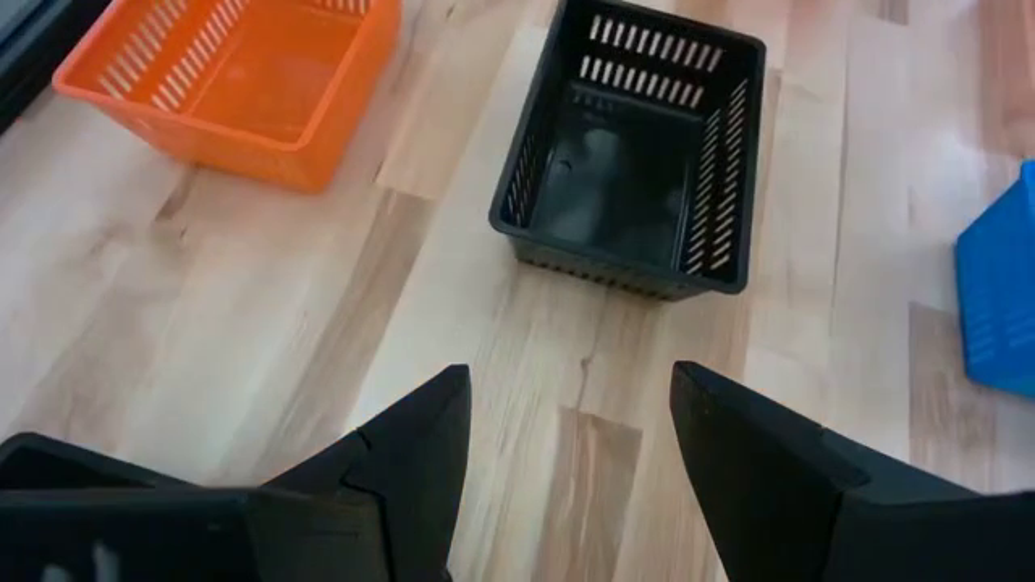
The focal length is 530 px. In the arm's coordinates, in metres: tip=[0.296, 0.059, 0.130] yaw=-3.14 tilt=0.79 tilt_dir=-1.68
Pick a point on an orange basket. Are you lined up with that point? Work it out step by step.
Orange basket: pixel (235, 80)
Spot straight below the gripper: (513, 469)
Gap right in the image ≈ -0.161 m
Gap up in the image ≈ 0.205 m
Image right, in the arm's axes = (cos(yaw), sin(yaw)) = (cos(-3.14), sin(-3.14)) = (-1.000, -0.002)
Image up, in the arm's axes = (-sin(yaw), cos(yaw)) = (0.002, -1.000)
Move = gap right × image right + gap up × image up = -0.161 × (-1.000, -0.002) + 0.205 × (0.002, -1.000) = (0.161, -0.205) m
Target = tip + move = (0.296, 0.059) + (0.161, -0.205) = (0.457, -0.146) m
Distance to move = √(0.161² + (-0.205)²) = 0.261 m
Lined up (within 0.02 m)? 0.261 ≥ 0.02, so no
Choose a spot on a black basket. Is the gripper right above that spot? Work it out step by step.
Black basket: pixel (623, 202)
Spot straight below the gripper: (513, 469)
Gap right in the image ≈ 0.058 m
Gap up in the image ≈ 0.138 m
Image right, in the arm's axes = (cos(yaw), sin(yaw)) = (cos(-3.14), sin(-3.14)) = (-1.000, -0.002)
Image up, in the arm's axes = (-sin(yaw), cos(yaw)) = (0.002, -1.000)
Move = gap right × image right + gap up × image up = 0.058 × (-1.000, -0.002) + 0.138 × (0.002, -1.000) = (-0.058, -0.138) m
Target = tip + move = (0.296, 0.059) + (-0.058, -0.138) = (0.238, -0.079) m
Distance to move = √((-0.058)² + (-0.138)²) = 0.150 m
Lined up (within 0.02 m)? 0.150 ≥ 0.02, so no
